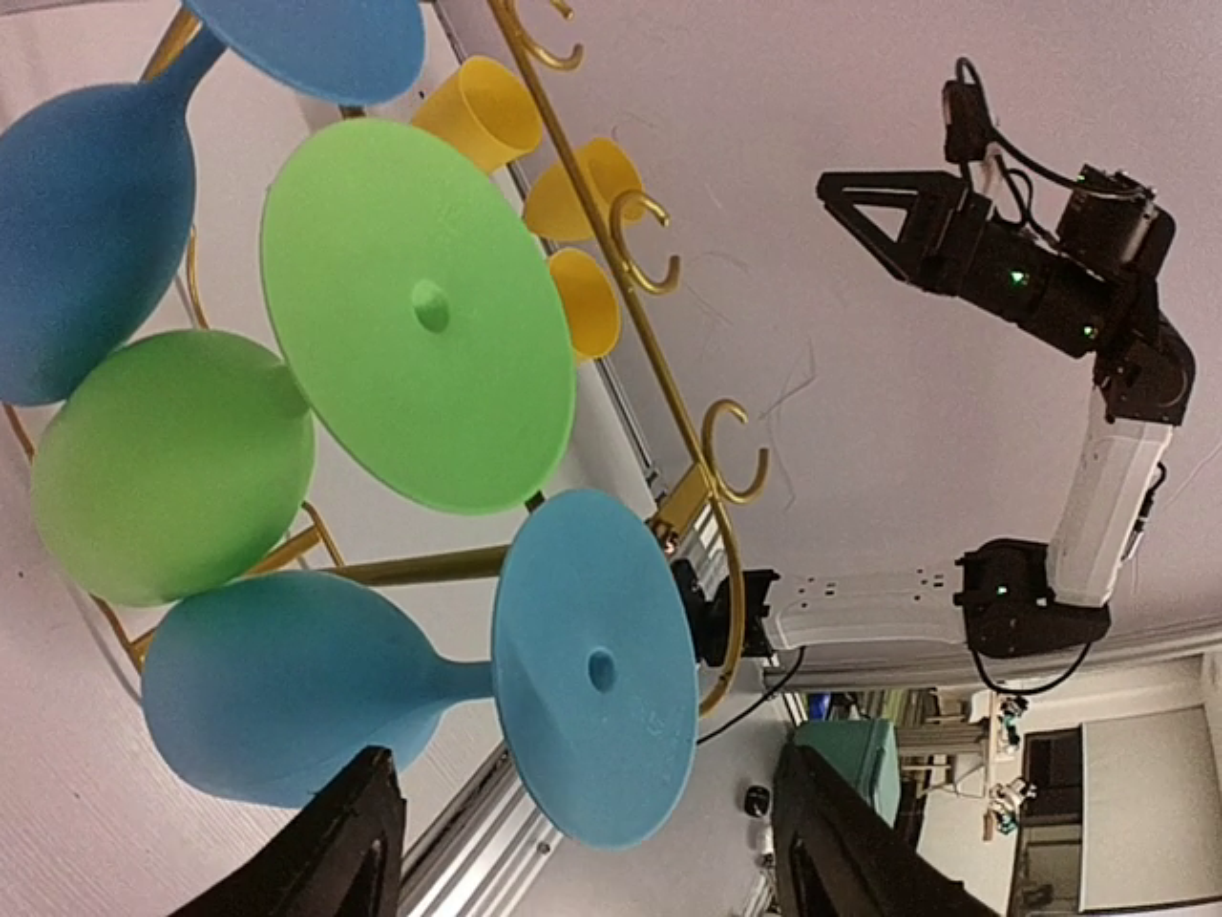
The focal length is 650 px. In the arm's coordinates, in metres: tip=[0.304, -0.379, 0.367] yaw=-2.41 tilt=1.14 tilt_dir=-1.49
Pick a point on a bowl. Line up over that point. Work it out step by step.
Bowl: pixel (287, 688)
Spot straight below the gripper: (305, 731)
Gap right in the image ≈ -0.003 m
Gap up in the image ≈ 0.011 m
Image right, in the arm's axes = (cos(yaw), sin(yaw)) = (cos(-2.41), sin(-2.41)) = (-0.744, -0.668)
Image up, in the arm's axes = (-sin(yaw), cos(yaw)) = (0.668, -0.744)
Move = gap right · image right + gap up · image up = -0.003 · (-0.744, -0.668) + 0.011 · (0.668, -0.744) = (0.010, -0.006) m
New position = tip + move = (0.304, -0.379) + (0.010, -0.006) = (0.314, -0.385) m
Length of the move = √(0.010² + (-0.006)²) = 0.012 m
Lined up already (within 0.02 m)? 0.012 < 0.02, so yes
